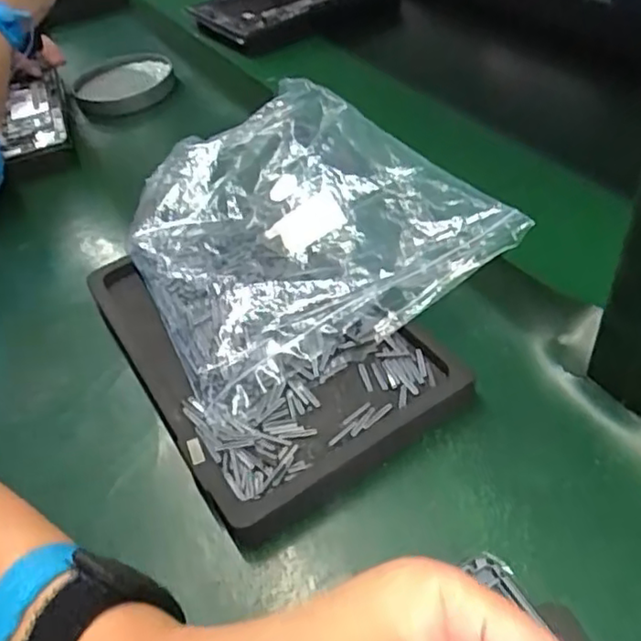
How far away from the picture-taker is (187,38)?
2.677 ft

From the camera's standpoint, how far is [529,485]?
32.5 centimetres

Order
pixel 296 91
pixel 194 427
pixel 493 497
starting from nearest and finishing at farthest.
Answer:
pixel 493 497, pixel 194 427, pixel 296 91

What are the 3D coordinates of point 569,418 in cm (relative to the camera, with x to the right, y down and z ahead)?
(13.5, 5.3, 34.4)

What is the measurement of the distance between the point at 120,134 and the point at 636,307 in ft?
1.92

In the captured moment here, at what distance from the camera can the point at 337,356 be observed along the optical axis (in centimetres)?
38.0

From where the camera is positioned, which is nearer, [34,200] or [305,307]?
[305,307]

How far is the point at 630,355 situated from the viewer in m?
0.32

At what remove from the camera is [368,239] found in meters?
0.42

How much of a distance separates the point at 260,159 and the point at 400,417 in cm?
28.7

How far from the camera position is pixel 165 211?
47.8 cm

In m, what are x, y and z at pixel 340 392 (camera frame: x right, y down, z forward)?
(0.012, 0.042, 0.368)

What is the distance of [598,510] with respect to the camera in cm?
31.1

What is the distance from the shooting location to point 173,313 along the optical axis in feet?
1.35

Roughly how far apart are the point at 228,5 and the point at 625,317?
76.9cm

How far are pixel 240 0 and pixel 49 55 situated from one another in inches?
10.96

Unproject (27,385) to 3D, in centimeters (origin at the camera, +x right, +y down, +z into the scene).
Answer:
(-19.5, 4.3, 42.7)

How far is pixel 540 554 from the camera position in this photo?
0.30 meters

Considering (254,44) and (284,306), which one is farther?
(254,44)

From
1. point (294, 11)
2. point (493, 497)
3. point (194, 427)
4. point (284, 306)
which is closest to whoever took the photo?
point (493, 497)

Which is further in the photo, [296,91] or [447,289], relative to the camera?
[296,91]

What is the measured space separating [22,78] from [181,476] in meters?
0.57

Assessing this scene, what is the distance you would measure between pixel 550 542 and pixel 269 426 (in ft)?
0.51
